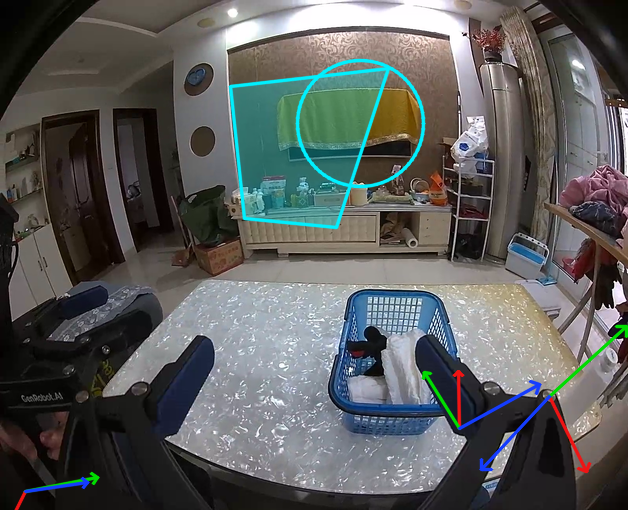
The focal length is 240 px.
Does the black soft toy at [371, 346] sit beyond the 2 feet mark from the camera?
no
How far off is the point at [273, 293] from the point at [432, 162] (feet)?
about 5.9 feet
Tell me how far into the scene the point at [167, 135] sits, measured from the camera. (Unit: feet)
about 8.5 feet
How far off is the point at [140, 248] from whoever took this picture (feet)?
about 8.8 feet
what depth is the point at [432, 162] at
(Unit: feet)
about 5.7 feet
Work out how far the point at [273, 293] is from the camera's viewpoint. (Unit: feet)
about 2.6 feet
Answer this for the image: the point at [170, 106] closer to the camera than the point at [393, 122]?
no
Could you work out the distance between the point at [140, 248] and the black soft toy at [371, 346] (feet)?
about 11.2 feet
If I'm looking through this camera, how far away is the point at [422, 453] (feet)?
about 1.0 feet
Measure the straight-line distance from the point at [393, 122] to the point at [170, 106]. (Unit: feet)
about 9.8 feet
